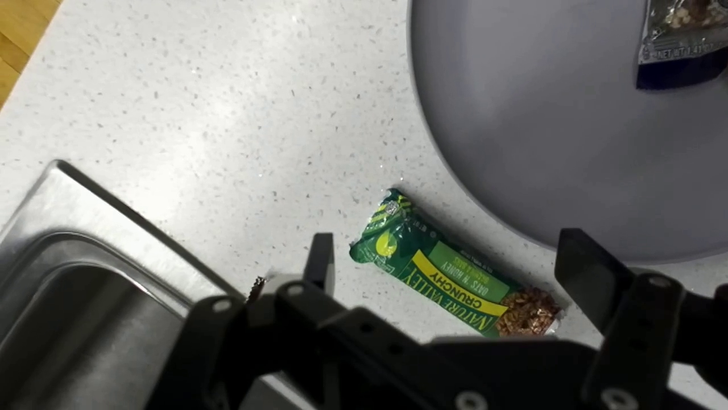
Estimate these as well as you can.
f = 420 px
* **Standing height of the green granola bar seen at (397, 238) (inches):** 1.0
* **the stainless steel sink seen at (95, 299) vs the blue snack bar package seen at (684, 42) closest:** blue snack bar package
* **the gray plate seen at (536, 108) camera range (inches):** 9.4
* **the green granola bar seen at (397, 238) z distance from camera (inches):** 9.6
